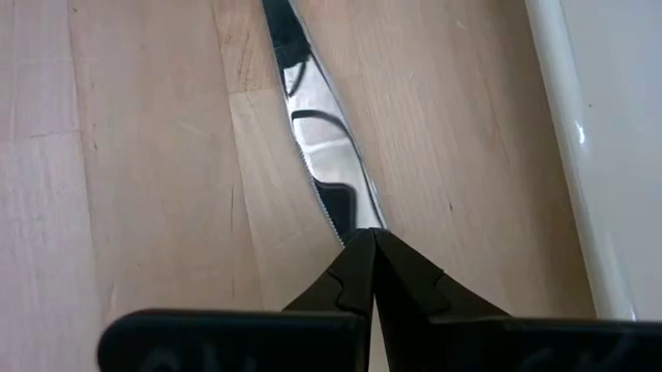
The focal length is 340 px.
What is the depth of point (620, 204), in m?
0.104
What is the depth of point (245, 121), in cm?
9.1
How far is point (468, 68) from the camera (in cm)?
10.3
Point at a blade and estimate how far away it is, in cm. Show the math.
Location: (341, 180)
Endpoints: (291, 127), (339, 107)
Size in pixels = sqrt((339 - 291)**2 + (127 - 107)**2) = 52 px
Actual size ~ 1.5 cm
Distance = focal length * actual size / size in pixels = 340 * 1.5 / 52 = 9.8 cm
